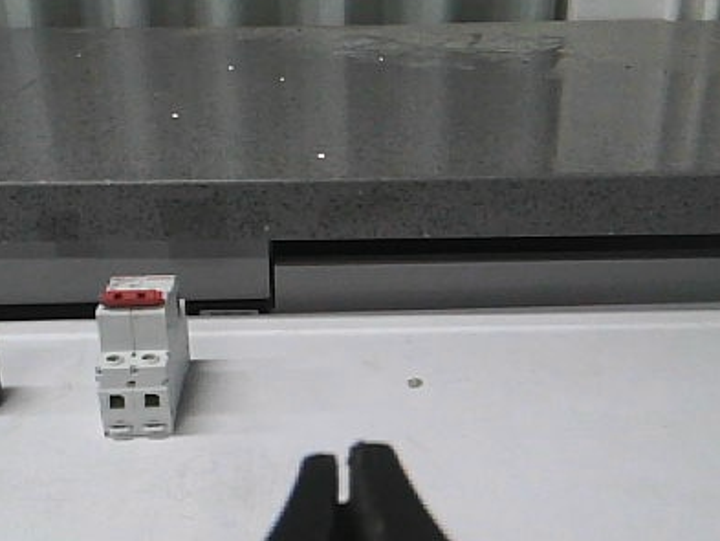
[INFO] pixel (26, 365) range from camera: 20.9 in
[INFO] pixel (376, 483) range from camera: 4.0 in
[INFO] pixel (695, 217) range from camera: 22.3 in
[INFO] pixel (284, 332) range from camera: 22.3 in
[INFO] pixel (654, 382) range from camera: 20.2 in
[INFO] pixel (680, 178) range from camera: 21.8 in
